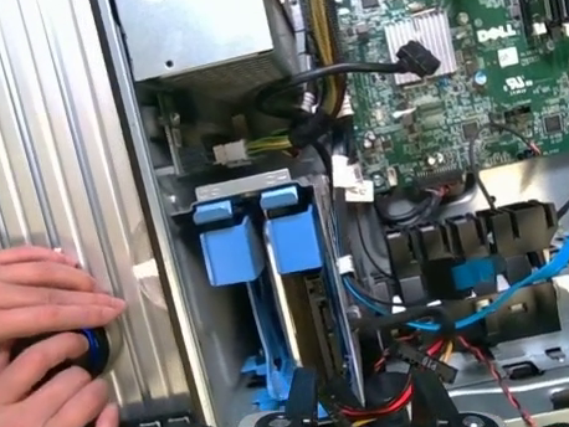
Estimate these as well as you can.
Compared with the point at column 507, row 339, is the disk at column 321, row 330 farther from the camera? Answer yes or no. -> No.
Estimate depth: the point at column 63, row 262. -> 0.40 meters, roughly.
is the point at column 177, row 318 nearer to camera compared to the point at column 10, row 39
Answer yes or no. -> Yes.
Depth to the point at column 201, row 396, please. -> Roughly 0.23 meters from the viewpoint.
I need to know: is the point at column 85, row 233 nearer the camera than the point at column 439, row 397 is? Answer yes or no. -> No.
